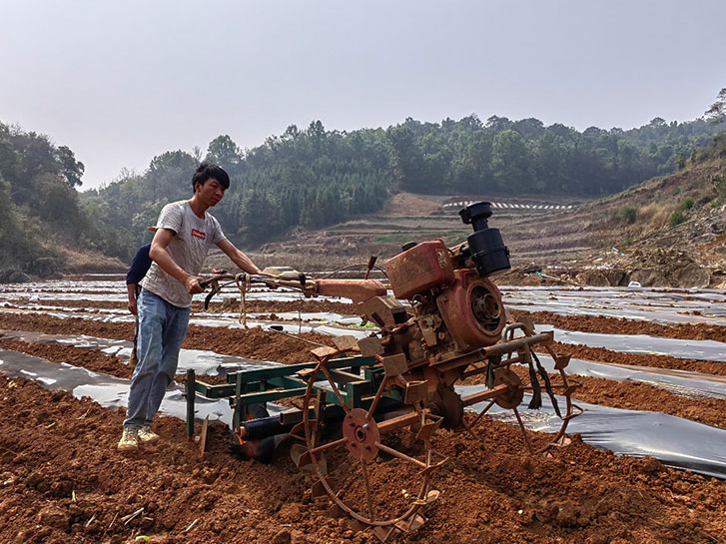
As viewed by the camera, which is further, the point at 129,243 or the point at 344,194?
the point at 344,194

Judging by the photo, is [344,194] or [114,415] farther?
[344,194]

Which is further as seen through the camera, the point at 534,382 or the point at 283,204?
the point at 283,204

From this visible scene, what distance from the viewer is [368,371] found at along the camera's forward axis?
318 centimetres

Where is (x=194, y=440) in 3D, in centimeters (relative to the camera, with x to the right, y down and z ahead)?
(-125, 125, 369)

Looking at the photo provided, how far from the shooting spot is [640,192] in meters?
43.7

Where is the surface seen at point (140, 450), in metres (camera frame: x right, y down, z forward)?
(-1.53, 1.23, 3.44)

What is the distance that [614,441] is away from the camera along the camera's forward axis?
3.34 m

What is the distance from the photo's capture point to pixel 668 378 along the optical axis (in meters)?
5.04

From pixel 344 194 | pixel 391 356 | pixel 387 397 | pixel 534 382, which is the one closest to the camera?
pixel 391 356

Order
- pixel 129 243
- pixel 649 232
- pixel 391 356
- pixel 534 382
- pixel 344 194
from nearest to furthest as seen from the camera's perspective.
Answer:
1. pixel 391 356
2. pixel 534 382
3. pixel 649 232
4. pixel 129 243
5. pixel 344 194

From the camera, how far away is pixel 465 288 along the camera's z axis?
2.54 meters

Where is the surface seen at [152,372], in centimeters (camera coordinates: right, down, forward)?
(-147, 70, 347)

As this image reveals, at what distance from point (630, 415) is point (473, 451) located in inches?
49.9

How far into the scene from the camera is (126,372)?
232 inches

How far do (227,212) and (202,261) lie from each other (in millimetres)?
62210

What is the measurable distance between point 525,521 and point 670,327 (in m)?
6.91

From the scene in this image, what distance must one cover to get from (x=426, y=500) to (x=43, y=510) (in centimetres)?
196

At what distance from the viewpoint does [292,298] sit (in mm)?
15111

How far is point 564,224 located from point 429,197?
106 ft

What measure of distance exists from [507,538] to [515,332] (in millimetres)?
5540

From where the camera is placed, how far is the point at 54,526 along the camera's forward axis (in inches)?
98.1

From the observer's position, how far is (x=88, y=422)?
413cm
